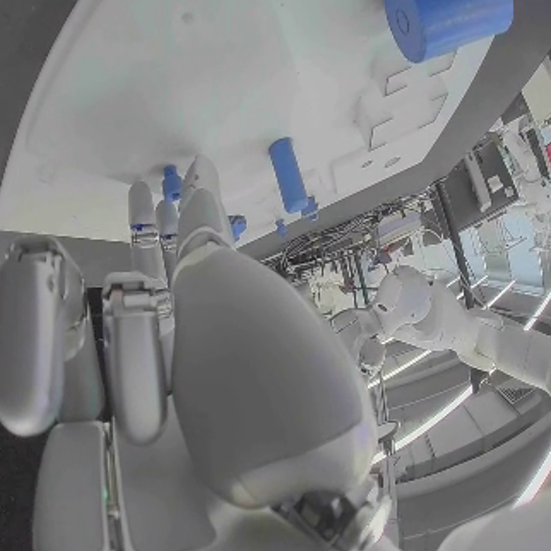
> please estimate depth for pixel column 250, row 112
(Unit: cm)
11.7
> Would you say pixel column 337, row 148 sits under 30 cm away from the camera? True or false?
true
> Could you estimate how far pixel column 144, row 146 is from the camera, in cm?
10.5
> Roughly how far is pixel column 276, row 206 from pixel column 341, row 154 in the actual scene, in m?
0.109
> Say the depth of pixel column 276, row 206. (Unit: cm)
29.6
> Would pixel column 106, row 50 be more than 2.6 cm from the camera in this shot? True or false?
true
